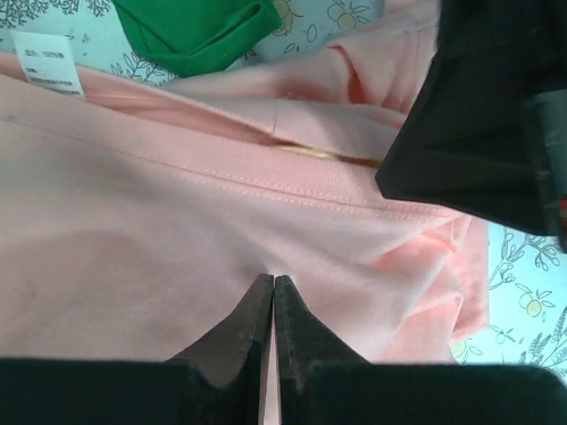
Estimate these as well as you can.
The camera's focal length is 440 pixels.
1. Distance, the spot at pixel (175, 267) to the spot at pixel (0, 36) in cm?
13.4 centimetres.
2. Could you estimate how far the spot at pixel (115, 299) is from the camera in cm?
18.4 centimetres.
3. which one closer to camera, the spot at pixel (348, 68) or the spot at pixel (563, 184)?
The spot at pixel (563, 184).
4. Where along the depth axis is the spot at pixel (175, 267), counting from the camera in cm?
18.7 centimetres.
